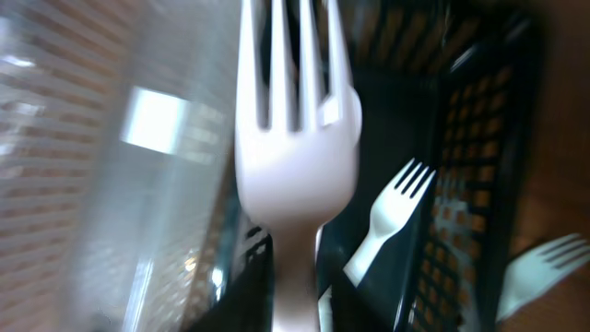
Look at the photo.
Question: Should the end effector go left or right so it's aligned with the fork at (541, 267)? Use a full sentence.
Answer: To line up with the fork at (541, 267), the gripper must shift right.

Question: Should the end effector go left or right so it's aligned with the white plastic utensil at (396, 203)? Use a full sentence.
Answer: To line up with the white plastic utensil at (396, 203), the gripper must shift right.

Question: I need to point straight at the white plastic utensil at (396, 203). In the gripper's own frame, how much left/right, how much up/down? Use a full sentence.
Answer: To center the white plastic utensil at (396, 203) on the tool axis, the gripper moves 2.9 inches right and 1.7 inches down.

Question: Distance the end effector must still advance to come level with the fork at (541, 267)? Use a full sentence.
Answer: Moving straight along its axis, the tool tip reaches the level of the fork at (541, 267) after 3.5 inches.

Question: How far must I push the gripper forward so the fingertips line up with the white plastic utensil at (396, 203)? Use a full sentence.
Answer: Only counting the approach direction, the white plastic utensil at (396, 203) is forward of the fingertip plane by 4.4 inches.

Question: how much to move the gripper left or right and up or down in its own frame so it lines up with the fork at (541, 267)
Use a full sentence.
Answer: To line the gripper up with the fork at (541, 267) in its own frame, it should move 6.8 inches right and 3.2 inches down.

